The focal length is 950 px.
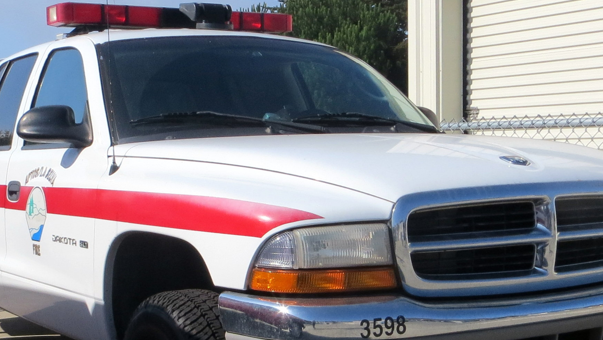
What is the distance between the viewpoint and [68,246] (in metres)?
3.92

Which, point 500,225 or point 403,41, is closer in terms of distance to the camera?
point 500,225

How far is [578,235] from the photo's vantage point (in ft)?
10.3

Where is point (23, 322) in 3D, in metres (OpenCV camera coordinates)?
(-2.19, 1.20, 7.33)

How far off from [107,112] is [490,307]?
5.88 ft

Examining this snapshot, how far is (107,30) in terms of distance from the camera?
4.45 metres

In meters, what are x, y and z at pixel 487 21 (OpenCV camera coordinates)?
(1.82, -1.46, 9.59)

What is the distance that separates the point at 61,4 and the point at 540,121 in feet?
9.15

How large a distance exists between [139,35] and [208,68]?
41 cm

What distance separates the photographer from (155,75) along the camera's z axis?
403 centimetres

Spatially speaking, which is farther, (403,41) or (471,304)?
(403,41)

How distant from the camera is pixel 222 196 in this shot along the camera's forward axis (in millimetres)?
3014

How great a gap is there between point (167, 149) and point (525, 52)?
20.9 ft

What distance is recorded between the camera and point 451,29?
9.74 meters

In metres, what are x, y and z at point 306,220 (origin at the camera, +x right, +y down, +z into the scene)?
(0.01, 0.15, 2.75)

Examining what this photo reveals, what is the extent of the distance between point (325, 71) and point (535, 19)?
514cm

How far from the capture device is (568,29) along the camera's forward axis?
877 cm

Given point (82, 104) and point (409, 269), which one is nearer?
point (409, 269)

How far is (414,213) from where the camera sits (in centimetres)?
281

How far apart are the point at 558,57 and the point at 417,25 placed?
1664 millimetres

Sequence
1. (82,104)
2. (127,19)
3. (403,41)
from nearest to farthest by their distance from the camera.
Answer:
(82,104) < (127,19) < (403,41)

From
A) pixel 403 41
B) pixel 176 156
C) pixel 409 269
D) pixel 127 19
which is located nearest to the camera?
pixel 409 269

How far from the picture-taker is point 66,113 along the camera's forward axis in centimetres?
380
